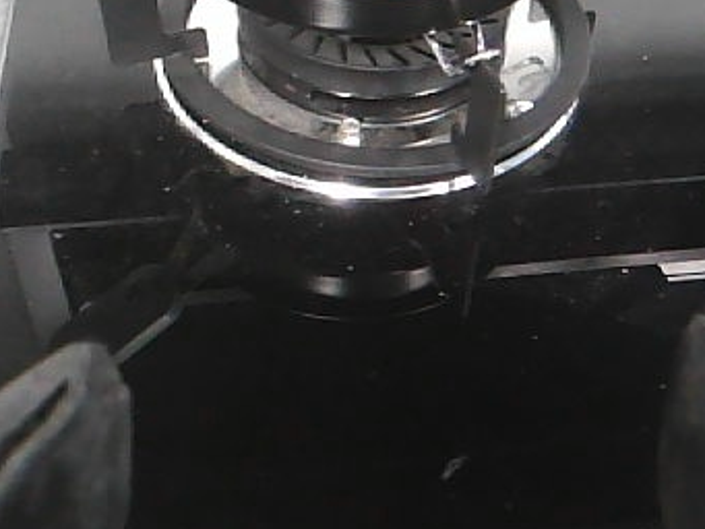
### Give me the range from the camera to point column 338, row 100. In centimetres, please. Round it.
38 cm

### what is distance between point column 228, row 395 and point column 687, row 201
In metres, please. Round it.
0.18 m

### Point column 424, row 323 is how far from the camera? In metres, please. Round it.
0.34 m

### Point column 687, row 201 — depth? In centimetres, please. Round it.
37 cm

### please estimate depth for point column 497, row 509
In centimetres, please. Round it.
30 cm

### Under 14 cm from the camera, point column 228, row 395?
no

